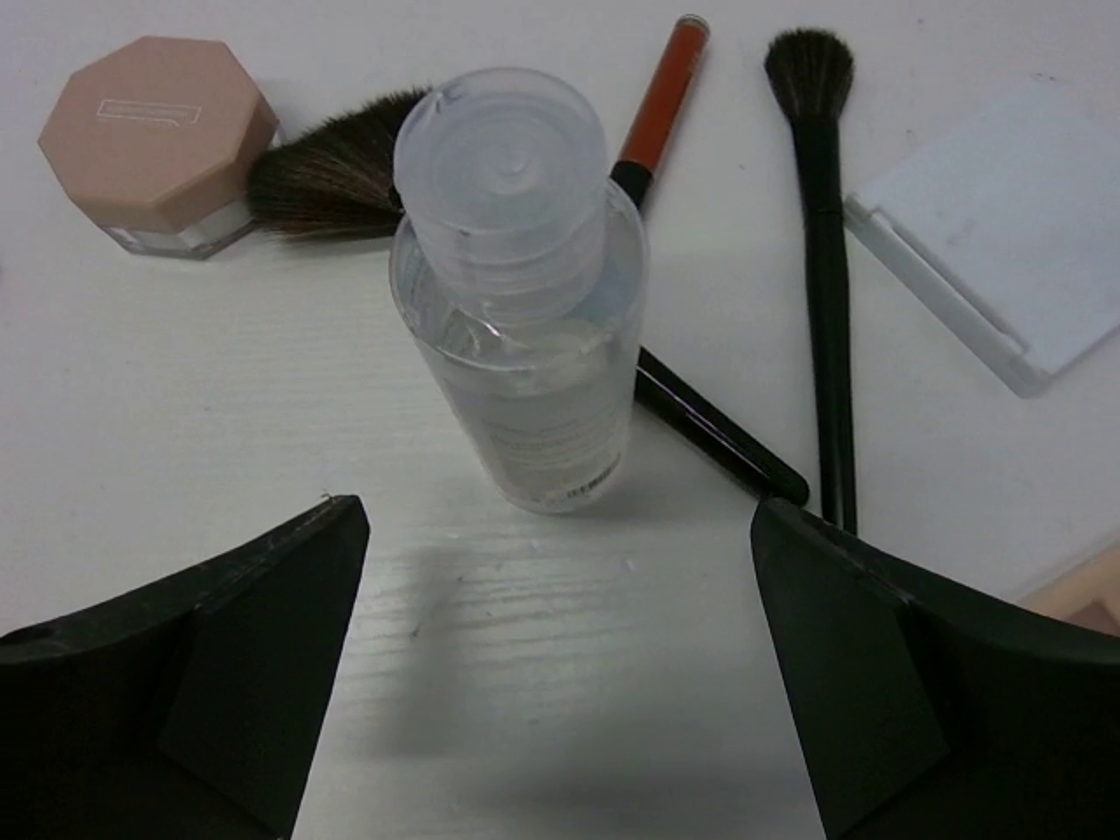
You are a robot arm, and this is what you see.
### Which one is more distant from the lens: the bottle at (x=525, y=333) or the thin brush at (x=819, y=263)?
The thin brush

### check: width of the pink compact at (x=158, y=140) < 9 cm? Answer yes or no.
Yes

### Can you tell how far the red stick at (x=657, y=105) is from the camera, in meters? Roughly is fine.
0.22 m

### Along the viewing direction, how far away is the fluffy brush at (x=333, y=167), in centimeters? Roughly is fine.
21 cm

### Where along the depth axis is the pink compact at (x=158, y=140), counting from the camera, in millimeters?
198 mm

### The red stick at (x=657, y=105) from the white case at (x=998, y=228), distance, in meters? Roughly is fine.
0.11 m

